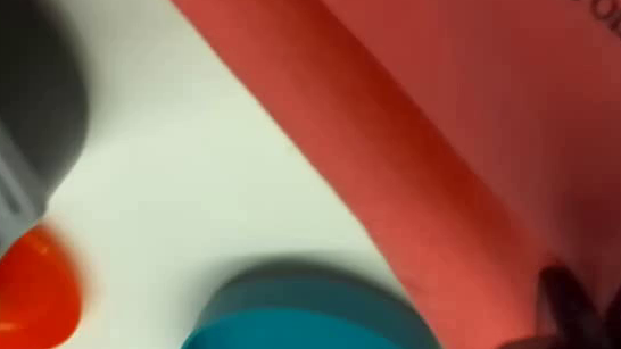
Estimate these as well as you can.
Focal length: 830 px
Q1. In this picture, how far from the camera is point 148,96? [m] Leave out the unit.
A1. 0.31

Q2. the depth at point 595,238? [m] Leave out the unit.
A2. 0.15

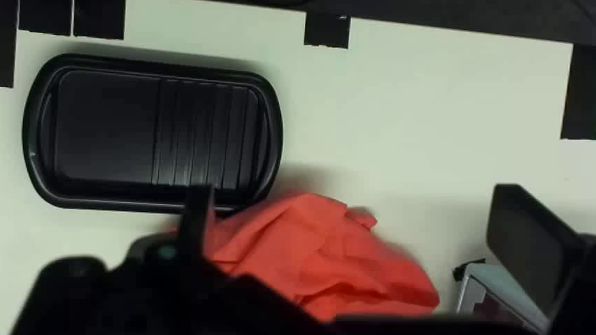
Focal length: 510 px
Q3. In this picture, how far from the camera is point 298,84? [m] Leave out the unit.
A3. 0.55

Q4. the depth at point 519,95? [m] Leave out the unit.
A4. 0.62

